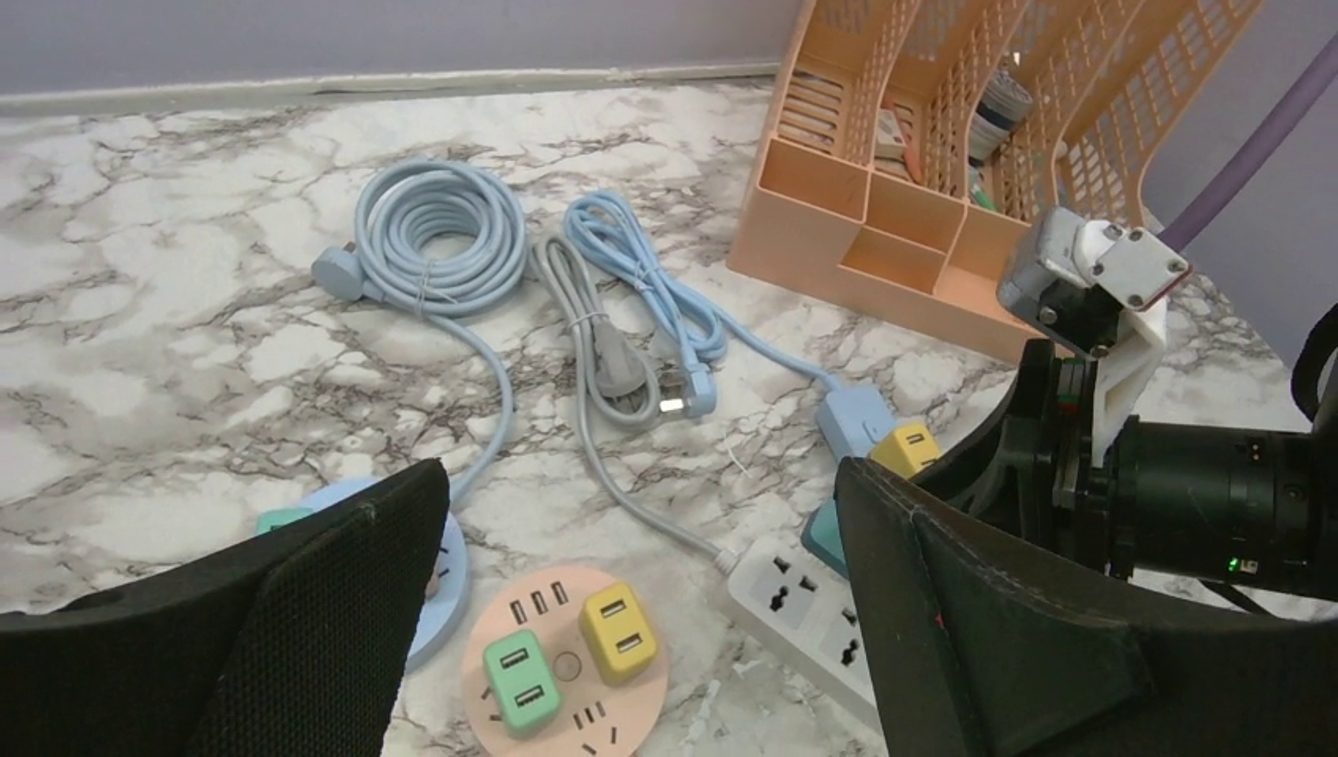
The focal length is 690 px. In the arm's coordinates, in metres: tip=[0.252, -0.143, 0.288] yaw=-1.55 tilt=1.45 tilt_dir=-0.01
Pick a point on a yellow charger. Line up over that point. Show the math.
Yellow charger: at (616, 626)
Going straight down, the gripper lands at: (562, 679)
Error right in the image ≈ 0.021 m
Error up in the image ≈ 0.017 m
Image right, in the arm's axes = (cos(yaw), sin(yaw)) = (cos(-1.55), sin(-1.55)) = (0.021, -1.000)
Image up, in the arm's axes = (-sin(yaw), cos(yaw)) = (1.000, 0.021)
Move = error right × image right + error up × image up = 0.021 × (0.021, -1.000) + 0.017 × (1.000, 0.021) = (0.017, -0.021) m
Target = tip + move = (0.252, -0.143) + (0.017, -0.021) = (0.269, -0.164) m
Length of the move = √(0.017² + (-0.021)²) = 0.027 m
Lined up to begin with (within 0.02 m)? 0.027 ≥ 0.02, so no
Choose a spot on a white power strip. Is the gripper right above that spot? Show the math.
White power strip: at (792, 603)
Going straight down, the gripper lands at: (562, 679)
Error right in the image ≈ 0.130 m
Error up in the image ≈ 0.044 m
Image right, in the arm's axes = (cos(yaw), sin(yaw)) = (cos(-1.55), sin(-1.55)) = (0.021, -1.000)
Image up, in the arm's axes = (-sin(yaw), cos(yaw)) = (1.000, 0.021)
Move = error right × image right + error up × image up = 0.130 × (0.021, -1.000) + 0.044 × (1.000, 0.021) = (0.047, -0.129) m
Target = tip + move = (0.252, -0.143) + (0.047, -0.129) = (0.299, -0.272) m
Length of the move = √(0.047² + (-0.129)²) = 0.137 m
Lined up (within 0.02 m)? 0.137 ≥ 0.02, so no
